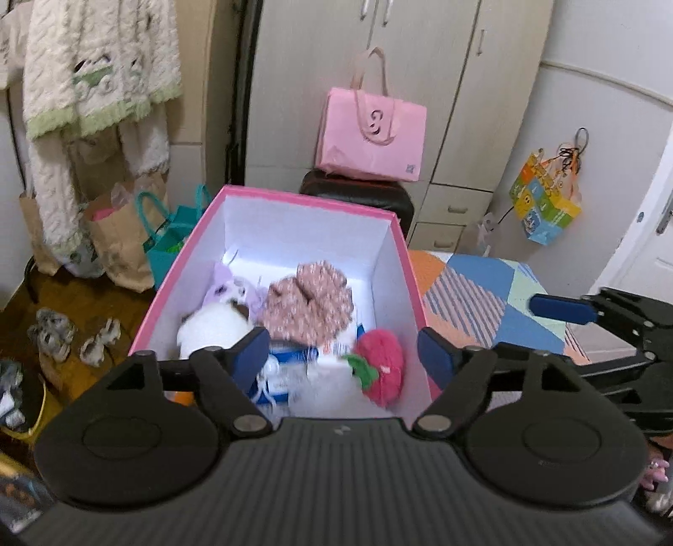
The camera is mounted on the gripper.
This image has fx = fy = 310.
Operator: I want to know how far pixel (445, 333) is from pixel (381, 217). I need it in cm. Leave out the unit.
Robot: 16.7
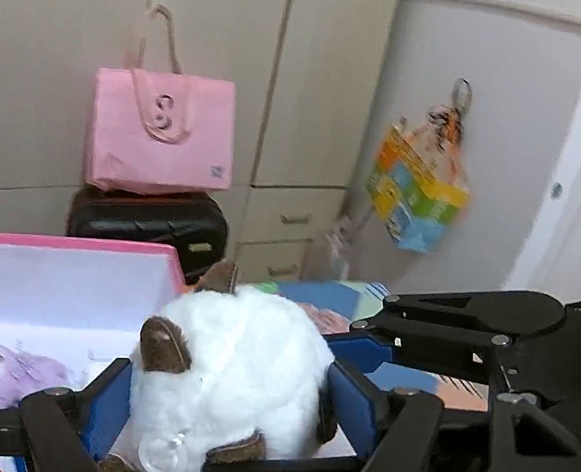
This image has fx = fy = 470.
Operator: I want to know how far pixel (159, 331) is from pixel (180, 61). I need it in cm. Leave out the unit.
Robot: 101.6
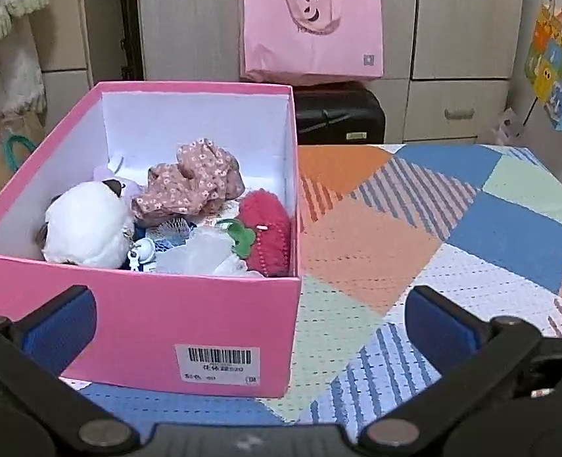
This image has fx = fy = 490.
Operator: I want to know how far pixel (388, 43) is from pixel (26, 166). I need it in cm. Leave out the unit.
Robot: 105.8
